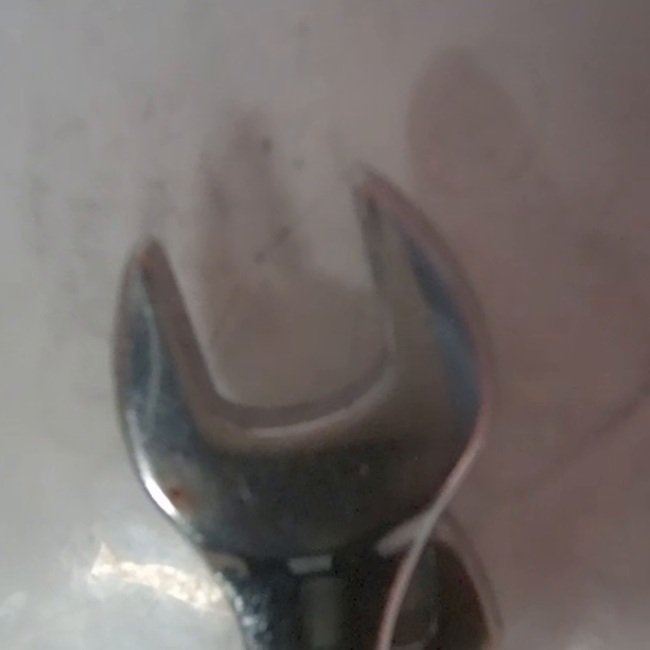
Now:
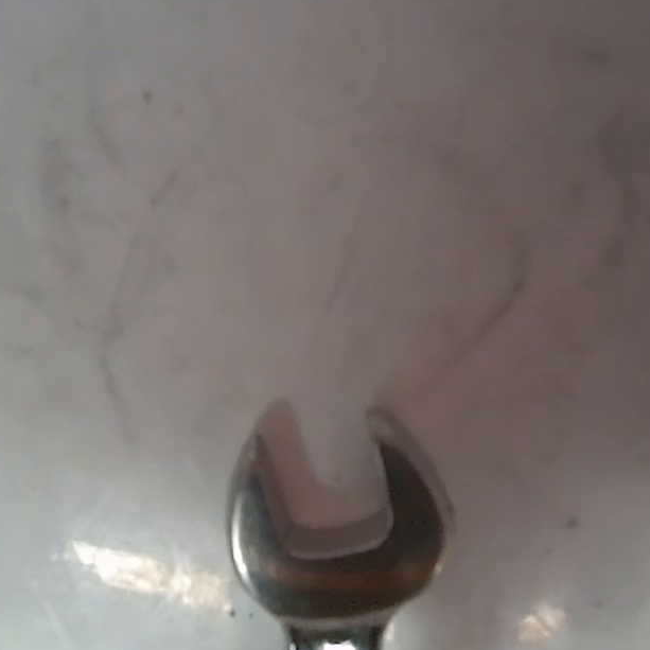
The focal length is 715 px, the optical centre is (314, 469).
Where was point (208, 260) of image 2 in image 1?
[310, 323]
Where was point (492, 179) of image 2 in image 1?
[634, 270]
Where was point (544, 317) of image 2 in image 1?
out of view
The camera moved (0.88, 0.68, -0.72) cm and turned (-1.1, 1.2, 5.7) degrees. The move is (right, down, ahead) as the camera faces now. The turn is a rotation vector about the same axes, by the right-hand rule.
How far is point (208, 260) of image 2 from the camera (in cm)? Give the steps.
Match in image 1: (310, 323)
Lens distortion: small, but non-square pixels can throw off triangulation
Estimated depth ≈ 8.3 cm
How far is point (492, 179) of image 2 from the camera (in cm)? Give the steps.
Match in image 1: (634, 270)
Lens distortion: small, but non-square pixels can throw off triangulation
Estimated depth ≈ 7.8 cm
